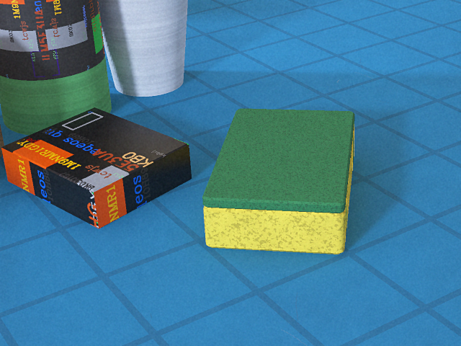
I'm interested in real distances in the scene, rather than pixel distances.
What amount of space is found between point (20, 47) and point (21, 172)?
9.1cm

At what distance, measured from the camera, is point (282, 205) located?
0.430 metres

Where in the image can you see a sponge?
(282, 182)

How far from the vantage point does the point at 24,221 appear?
1.591ft

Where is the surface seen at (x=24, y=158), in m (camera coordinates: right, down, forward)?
(-0.119, -0.008, 0.501)

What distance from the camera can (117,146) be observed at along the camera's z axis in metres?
0.507

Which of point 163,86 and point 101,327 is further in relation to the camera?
point 163,86

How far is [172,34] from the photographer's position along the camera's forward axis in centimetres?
61.3

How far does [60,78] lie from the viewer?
1.854 ft

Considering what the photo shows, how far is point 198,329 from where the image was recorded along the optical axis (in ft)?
1.293

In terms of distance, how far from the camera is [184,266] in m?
0.439

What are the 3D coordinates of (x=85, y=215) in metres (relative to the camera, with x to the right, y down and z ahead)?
(-0.080, 0.023, 0.477)

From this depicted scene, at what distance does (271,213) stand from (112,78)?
273 millimetres

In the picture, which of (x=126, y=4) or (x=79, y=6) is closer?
(x=79, y=6)

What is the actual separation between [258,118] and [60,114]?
5.61 inches

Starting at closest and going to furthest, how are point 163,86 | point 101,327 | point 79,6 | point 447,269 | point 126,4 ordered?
point 101,327 < point 447,269 < point 79,6 < point 126,4 < point 163,86

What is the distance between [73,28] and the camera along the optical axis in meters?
0.556

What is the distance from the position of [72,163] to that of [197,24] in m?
0.313
